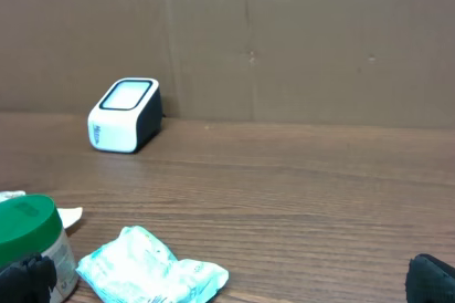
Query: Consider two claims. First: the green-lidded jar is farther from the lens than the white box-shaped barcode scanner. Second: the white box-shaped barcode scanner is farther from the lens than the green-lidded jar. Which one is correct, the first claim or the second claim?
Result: the second claim
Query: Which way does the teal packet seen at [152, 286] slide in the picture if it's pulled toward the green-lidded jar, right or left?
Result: left
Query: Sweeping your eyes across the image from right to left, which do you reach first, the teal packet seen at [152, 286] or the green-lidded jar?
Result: the teal packet
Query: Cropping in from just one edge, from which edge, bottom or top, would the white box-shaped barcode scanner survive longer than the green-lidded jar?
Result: bottom
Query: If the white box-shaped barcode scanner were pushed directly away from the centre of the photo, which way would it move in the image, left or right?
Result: left
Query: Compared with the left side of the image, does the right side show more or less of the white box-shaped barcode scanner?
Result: less
